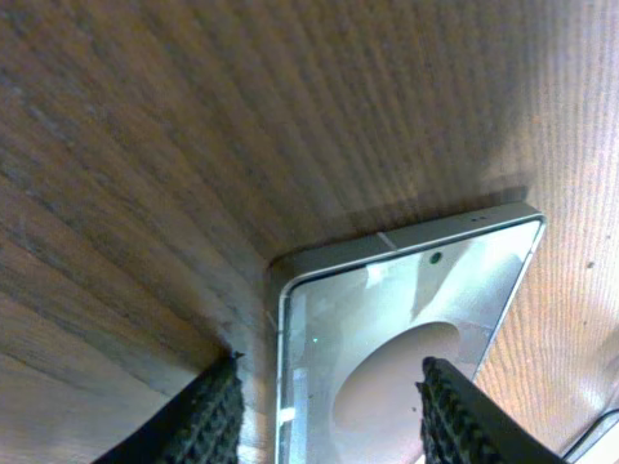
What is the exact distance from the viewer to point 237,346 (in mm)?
96

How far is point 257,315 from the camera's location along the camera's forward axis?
9.3 centimetres

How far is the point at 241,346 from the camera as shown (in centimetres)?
9.7

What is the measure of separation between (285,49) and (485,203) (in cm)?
7.4

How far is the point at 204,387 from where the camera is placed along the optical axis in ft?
0.259

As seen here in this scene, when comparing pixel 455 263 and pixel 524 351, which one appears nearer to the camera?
pixel 455 263

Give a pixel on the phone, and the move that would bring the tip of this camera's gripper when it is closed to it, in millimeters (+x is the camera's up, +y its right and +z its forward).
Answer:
(400, 309), offset (14, 17, 10)

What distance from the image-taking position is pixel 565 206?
138 millimetres

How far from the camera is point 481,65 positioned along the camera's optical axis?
86 mm

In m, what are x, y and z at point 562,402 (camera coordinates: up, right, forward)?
(-0.134, 0.198, 0.312)

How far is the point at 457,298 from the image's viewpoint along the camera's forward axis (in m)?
0.114

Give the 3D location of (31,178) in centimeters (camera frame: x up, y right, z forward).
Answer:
(0.7, -3.7, 5.9)

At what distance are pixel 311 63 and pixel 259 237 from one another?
0.033 metres

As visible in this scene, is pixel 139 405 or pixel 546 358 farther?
pixel 546 358

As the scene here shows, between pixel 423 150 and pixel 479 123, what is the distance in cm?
1.7

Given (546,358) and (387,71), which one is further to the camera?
(546,358)

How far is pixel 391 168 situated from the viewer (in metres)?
0.089
